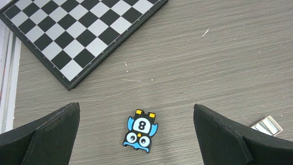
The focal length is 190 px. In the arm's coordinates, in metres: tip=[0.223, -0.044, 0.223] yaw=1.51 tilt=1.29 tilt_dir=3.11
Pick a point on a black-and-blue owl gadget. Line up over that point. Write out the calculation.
Black-and-blue owl gadget: pixel (141, 131)
Going straight down, the gripper lands at: (149, 141)
Offset right in the picture ≈ -0.013 m
Offset up in the picture ≈ 0.016 m
Picture right, in the arm's axes = (cos(yaw), sin(yaw)) = (cos(1.51), sin(1.51)) = (0.061, 0.998)
Picture up, in the arm's axes = (-sin(yaw), cos(yaw)) = (-0.998, 0.061)
Move = offset right × picture right + offset up × picture up = -0.013 × (0.061, 0.998) + 0.016 × (-0.998, 0.061) = (-0.017, -0.012) m
New position = tip + move = (0.223, -0.044) + (-0.017, -0.012) = (0.206, -0.056) m
Distance to move = √((-0.017)² + (-0.012)²) = 0.021 m
Lined up before moving (within 0.02 m)? 0.021 ≥ 0.02, so no
